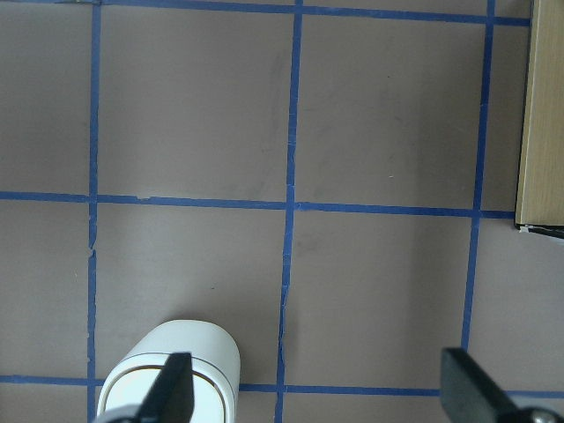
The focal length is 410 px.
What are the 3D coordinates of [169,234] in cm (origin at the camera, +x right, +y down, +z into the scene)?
(-14.7, 3.3, 51.0)

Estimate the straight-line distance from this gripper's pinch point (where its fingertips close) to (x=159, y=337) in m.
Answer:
0.34

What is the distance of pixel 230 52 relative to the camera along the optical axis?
0.49 meters

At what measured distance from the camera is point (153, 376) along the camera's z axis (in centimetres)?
38.9

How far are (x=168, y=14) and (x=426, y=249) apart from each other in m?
0.43

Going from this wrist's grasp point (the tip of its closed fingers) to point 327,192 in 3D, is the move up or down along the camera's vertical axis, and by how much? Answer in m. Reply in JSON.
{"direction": "up", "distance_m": 0.080}

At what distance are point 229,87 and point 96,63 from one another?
16.1cm

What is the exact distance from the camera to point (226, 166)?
503mm

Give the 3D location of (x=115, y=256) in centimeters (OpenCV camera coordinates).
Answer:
(-21.5, 6.0, 51.1)

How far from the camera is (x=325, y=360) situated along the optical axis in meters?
0.53

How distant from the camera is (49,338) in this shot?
1.705ft

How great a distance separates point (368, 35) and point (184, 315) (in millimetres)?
415

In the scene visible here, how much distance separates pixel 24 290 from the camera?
51.3cm

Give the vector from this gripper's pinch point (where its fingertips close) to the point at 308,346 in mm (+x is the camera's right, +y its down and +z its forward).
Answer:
(17, 119, 367)

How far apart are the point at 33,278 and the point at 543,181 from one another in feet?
2.12

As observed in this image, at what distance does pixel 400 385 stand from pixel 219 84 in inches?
17.66

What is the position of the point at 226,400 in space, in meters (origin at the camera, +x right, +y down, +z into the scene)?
(-0.059, 0.186, 0.394)

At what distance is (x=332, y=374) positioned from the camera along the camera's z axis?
1.741 ft

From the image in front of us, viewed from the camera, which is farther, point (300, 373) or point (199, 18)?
point (300, 373)

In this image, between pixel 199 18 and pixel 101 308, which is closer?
pixel 199 18

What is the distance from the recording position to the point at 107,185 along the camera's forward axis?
50.1cm

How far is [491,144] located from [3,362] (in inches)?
26.77

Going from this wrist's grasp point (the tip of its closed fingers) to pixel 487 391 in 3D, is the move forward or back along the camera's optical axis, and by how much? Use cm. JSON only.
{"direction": "back", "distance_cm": 4.5}

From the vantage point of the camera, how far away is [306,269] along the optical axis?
517mm

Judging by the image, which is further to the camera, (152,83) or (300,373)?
(300,373)
